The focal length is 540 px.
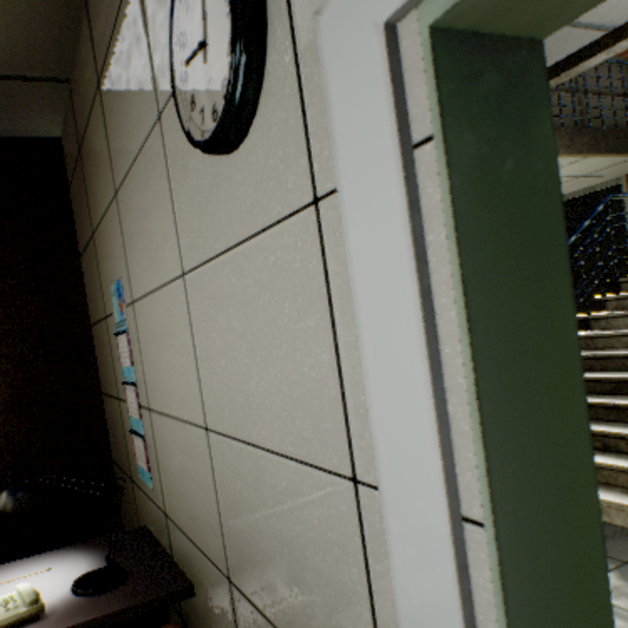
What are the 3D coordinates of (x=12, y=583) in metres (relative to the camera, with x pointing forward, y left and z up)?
(1.96, 1.22, -1.09)

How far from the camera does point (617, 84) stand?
7695 millimetres

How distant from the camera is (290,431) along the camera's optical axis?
1.13 metres

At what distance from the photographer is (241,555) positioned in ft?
4.89

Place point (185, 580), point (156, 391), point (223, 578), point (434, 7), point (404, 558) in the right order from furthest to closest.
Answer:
point (156, 391) > point (185, 580) > point (223, 578) > point (404, 558) > point (434, 7)

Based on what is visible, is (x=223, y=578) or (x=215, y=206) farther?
(x=223, y=578)

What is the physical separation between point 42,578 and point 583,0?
239 centimetres

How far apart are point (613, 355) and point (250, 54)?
5.39 meters

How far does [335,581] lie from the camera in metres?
1.03

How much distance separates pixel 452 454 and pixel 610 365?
18.0 ft

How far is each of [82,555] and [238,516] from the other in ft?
3.87

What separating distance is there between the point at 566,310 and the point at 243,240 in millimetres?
693

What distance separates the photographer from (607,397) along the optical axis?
512 centimetres

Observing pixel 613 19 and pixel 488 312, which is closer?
pixel 488 312

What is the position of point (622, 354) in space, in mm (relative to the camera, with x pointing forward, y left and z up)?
(5377, -2854, -409)

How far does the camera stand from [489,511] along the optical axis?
2.23 ft

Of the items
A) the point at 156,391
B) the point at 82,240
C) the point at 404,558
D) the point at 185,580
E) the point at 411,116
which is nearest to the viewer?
the point at 411,116

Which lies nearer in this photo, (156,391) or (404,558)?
(404,558)

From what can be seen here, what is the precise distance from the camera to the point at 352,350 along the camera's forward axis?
90 centimetres

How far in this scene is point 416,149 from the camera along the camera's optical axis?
28.6 inches

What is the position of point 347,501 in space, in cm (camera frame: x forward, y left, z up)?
(96, -6, -34)

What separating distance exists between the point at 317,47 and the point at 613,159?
7909mm

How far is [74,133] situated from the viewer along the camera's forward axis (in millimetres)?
3149
